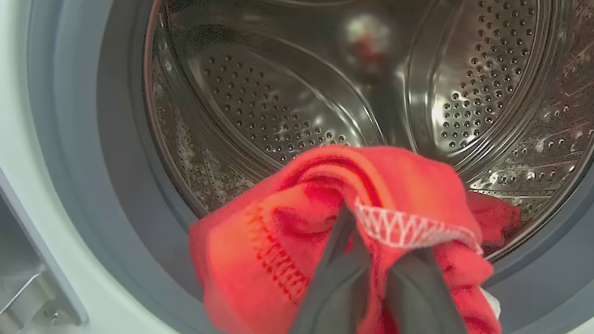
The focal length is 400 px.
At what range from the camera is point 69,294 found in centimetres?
23.2

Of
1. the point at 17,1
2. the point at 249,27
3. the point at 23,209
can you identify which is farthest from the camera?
the point at 249,27

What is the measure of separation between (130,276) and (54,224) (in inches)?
1.70

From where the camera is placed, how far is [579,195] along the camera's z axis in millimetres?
236

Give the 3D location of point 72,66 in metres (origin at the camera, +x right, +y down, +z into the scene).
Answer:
(-0.086, -0.039, 0.167)

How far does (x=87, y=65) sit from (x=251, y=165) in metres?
0.41

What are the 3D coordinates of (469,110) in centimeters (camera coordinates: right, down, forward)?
(23.6, -7.6, 50.8)

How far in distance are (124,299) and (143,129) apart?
92 mm

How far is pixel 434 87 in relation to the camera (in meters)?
0.50

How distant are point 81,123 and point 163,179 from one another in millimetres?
78

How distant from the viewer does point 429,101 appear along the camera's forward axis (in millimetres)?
512

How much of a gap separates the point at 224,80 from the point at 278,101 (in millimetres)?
73

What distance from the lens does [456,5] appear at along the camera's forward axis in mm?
427

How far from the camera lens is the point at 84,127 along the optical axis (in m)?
0.18

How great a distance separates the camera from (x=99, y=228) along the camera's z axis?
20.8 cm

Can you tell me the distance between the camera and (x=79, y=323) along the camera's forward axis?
24.2cm

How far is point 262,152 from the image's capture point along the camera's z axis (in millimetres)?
578

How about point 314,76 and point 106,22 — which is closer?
point 106,22

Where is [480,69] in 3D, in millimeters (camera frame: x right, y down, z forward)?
(235, -126, 470)

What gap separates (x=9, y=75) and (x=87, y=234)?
0.08 m

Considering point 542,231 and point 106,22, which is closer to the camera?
point 106,22

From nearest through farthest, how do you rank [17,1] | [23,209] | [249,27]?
[17,1]
[23,209]
[249,27]

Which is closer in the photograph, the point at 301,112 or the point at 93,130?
the point at 93,130
